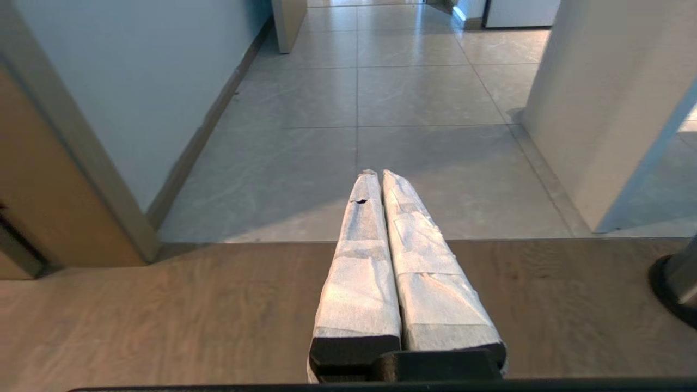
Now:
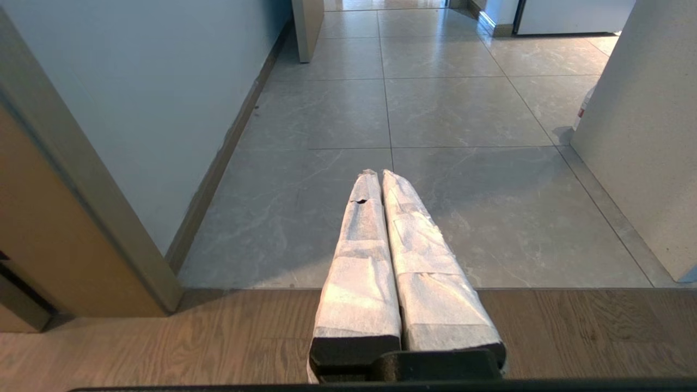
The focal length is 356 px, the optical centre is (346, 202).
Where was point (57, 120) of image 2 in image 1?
[46, 80]
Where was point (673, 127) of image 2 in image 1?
[589, 98]
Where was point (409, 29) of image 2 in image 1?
[385, 23]
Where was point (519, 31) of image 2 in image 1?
[488, 24]
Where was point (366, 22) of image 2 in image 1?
[346, 17]
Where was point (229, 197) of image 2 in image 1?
[206, 169]
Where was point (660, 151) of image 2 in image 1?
[581, 120]
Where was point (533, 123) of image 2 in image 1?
[490, 105]
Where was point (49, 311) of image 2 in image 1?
[42, 262]
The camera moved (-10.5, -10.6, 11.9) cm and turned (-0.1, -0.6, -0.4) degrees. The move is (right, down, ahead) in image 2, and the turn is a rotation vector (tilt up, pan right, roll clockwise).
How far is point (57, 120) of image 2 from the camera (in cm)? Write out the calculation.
Match in image 1: (46, 80)
Lens distortion: small
Corrected for the turn = (46, 80) rotated by (0.1, 0.6, 0.4) degrees = (53, 78)
Disparity in y = 78 − 120 = -42 px
Pixels from centre = 78 − 202 = -124 px
Depth = (focal length × move down − pixels from centre × move ahead) ÷ disparity = (356 × (-10.6) − (-124) × 11.9) ÷ (-42) = (-3773.6 − (-1475.6)) ÷ (-42) = -2298 ÷ (-42) = 54.7 cm
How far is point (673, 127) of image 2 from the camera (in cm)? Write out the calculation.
Match in image 1: (589, 98)
Lens distortion: small
Corrected for the turn = (589, 98) rotated by (0.1, 0.6, 0.4) degrees = (595, 98)
Disparity in x = 595 − 673 = -78 px
Pixels from centre = 595 − 346 = 249 px
Depth = (focal length × move right − pixels from centre × move ahead) ÷ disparity = (356 × (-10.5) − 249 × 11.9) ÷ (-78) = (-3738 − 2963.1) ÷ (-78) = -6701.1 ÷ (-78) = 85.9 cm
